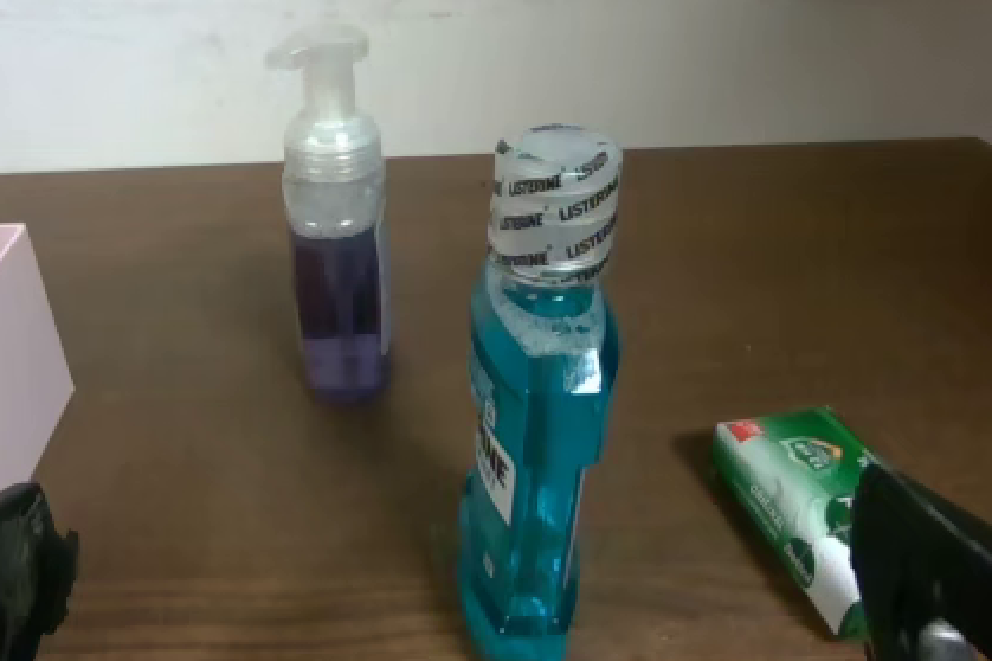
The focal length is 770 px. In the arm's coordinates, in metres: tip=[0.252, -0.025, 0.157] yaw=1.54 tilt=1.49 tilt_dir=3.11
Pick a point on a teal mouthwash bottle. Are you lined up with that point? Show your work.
Teal mouthwash bottle: pixel (536, 439)
Going straight down, the gripper lands: below the picture
Gap right in the picture ≈ 0.029 m
Gap up in the picture ≈ 0.082 m
Picture right, in the arm's axes = (cos(yaw), sin(yaw)) = (cos(1.54), sin(1.54)) = (0.031, 1.000)
Picture up, in the arm's axes = (-sin(yaw), cos(yaw)) = (-1.000, 0.031)
Move = gap right × picture right + gap up × picture up = 0.029 × (0.031, 1.000) + 0.082 × (-1.000, 0.031) = (-0.081, 0.032) m
New position = tip + move = (0.252, -0.025) + (-0.081, 0.032) = (0.171, 0.007) m
Length of the move = √((-0.081)² + 0.032²) = 0.087 m
Lined up (within 0.02 m)? 0.087 ≥ 0.02, so no
